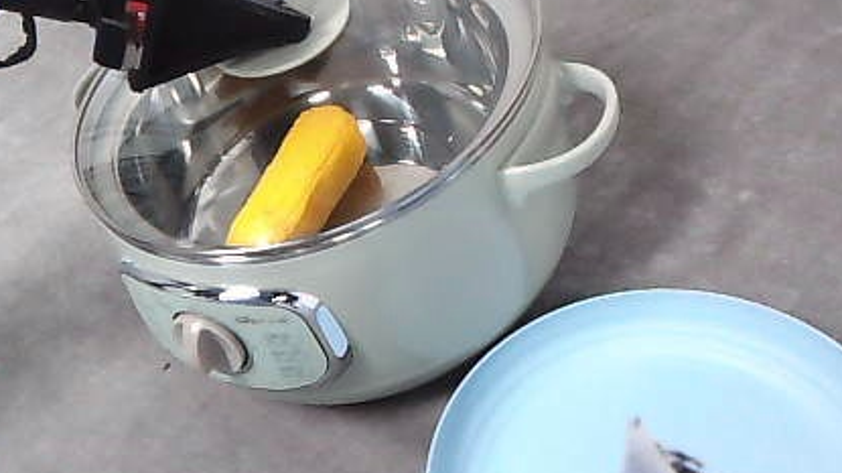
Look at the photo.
- As seen in the frame, should the yellow corn at x=301, y=177 be carried up or down to reach the steamer at x=423, y=293?
- Down
- As pictured, is the steamer at x=423, y=293 to the left or the right of the gripper fingers?
- Right
- Would a 70 centimeters advance of the gripper leave its fingertips short of the spot where they're even with the yellow corn at x=301, y=177?
- Nope
